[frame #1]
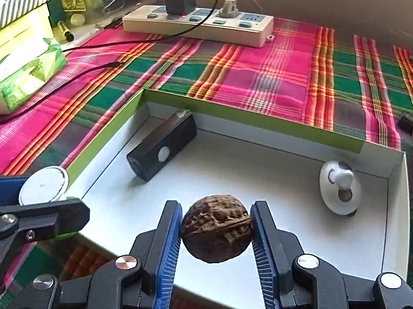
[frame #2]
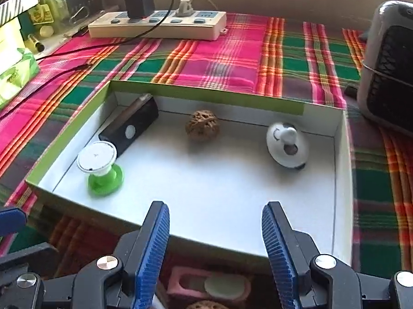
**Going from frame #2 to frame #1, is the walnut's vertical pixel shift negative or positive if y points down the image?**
Positive

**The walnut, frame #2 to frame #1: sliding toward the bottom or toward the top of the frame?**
Toward the bottom

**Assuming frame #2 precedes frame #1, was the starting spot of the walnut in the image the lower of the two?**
No

